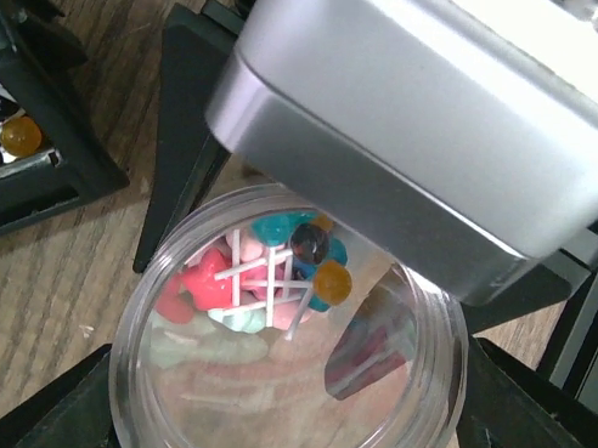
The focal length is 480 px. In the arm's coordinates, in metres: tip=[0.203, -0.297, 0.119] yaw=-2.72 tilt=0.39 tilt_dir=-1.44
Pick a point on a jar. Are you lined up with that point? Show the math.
Jar: pixel (349, 397)
Going straight down, the gripper lands at: (294, 363)
Error right in the picture ~ 0.010 m
Error up in the picture ~ -0.007 m
Picture right, in the arm's axes = (cos(yaw), sin(yaw)) = (cos(-2.72), sin(-2.72)) = (-0.912, -0.409)
Picture up, in the arm's axes = (-sin(yaw), cos(yaw)) = (0.409, -0.912)
Move = error right * picture right + error up * picture up = 0.010 * (-0.912, -0.409) + (-0.007) * (0.409, -0.912) = (-0.012, 0.002) m
New position = tip + move = (0.203, -0.297) + (-0.012, 0.002) = (0.191, -0.295) m
Distance to move = sqrt((-0.012)**2 + 0.002**2) = 0.012 m
Lined up (within 0.02 m)? 0.012 < 0.02, so yes
